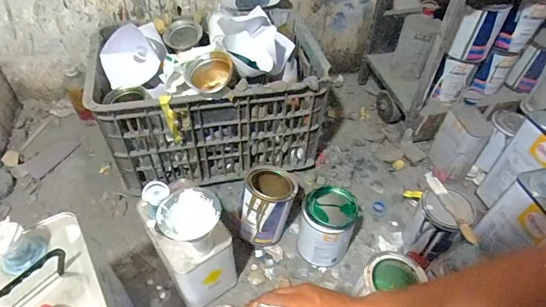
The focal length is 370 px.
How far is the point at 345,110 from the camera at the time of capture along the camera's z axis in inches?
45.57

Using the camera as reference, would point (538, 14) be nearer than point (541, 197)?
No

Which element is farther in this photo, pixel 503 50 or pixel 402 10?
pixel 402 10

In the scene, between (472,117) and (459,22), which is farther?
(472,117)

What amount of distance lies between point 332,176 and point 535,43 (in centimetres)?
62.0

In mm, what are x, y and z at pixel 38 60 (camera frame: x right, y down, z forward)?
(-634, -252, 1002)

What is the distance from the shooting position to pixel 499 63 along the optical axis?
3.165 ft

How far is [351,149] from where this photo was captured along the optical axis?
3.412ft

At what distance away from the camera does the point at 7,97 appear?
1.019 metres

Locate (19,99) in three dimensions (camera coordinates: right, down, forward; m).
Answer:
(-0.723, -0.153, 1.057)

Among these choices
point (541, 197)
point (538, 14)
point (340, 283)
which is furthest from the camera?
point (538, 14)

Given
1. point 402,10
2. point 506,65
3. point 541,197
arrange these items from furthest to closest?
point 402,10 > point 506,65 > point 541,197

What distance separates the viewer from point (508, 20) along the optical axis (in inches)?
33.38

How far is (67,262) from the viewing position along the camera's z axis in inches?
17.11

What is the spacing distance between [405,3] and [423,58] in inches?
6.73

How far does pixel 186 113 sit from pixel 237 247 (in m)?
0.295

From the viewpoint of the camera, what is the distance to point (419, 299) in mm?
379

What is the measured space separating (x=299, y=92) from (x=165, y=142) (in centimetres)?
29.8

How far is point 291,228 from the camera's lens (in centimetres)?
84.8

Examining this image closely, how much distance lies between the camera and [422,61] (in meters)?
1.029

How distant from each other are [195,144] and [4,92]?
616mm

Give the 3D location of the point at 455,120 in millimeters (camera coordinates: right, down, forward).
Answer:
(430, -78, 874)

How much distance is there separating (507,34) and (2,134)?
4.240 feet
